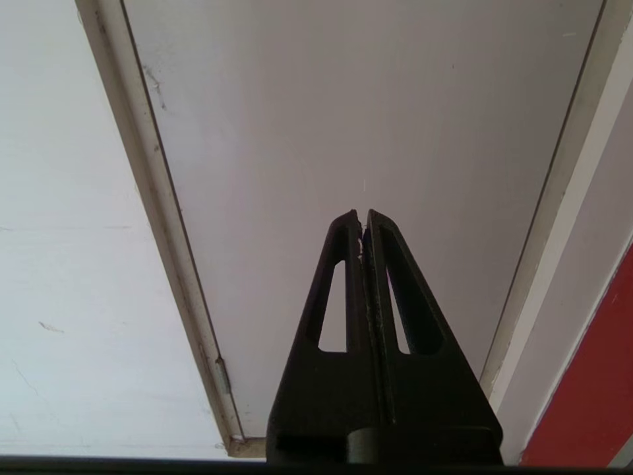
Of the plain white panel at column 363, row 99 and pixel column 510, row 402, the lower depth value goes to the plain white panel at column 363, row 99.
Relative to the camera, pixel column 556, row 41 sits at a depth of 478 mm.
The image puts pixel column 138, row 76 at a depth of 512 mm.
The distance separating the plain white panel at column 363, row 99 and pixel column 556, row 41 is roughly 224 mm.
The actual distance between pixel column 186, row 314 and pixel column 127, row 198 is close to 249 mm.
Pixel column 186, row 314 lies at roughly 746 mm from the camera.
